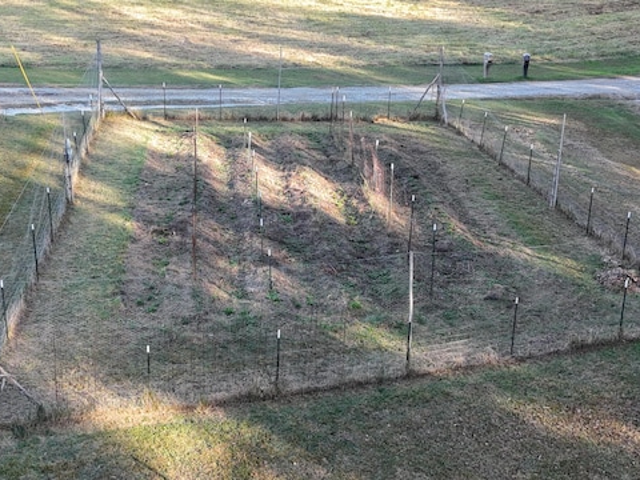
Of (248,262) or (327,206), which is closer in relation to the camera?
(248,262)

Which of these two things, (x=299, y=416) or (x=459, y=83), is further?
(x=459, y=83)

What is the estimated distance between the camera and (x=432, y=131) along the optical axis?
2440cm

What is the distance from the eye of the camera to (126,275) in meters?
14.0

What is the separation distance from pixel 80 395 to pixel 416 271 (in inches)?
262

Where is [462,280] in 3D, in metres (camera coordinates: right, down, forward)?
(2.52, 0.72, 14.61)

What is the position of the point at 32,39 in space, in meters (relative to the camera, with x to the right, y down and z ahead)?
(-13.18, -9.21, 36.80)

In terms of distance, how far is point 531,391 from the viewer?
37.0 feet

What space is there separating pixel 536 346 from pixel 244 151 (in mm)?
10918

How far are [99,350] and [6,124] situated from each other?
43.9 feet

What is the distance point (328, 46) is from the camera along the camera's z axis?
39725 millimetres

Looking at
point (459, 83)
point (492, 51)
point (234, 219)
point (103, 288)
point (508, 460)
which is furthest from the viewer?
point (492, 51)

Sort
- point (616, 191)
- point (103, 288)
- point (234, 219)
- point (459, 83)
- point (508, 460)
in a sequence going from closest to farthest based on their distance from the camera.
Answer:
point (508, 460), point (103, 288), point (234, 219), point (616, 191), point (459, 83)

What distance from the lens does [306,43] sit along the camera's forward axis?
3998 cm

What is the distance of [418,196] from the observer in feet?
61.0

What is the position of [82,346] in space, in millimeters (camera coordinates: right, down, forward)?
(-3472, 1547, 11742)

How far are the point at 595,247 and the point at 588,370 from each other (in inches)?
194

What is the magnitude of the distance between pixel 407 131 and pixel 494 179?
473 centimetres

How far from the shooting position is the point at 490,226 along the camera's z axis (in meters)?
17.2

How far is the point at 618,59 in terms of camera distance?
1530 inches

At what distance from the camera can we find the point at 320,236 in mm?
16067

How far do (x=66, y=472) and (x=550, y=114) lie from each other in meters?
23.4

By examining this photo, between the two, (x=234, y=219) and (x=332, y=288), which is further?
(x=234, y=219)
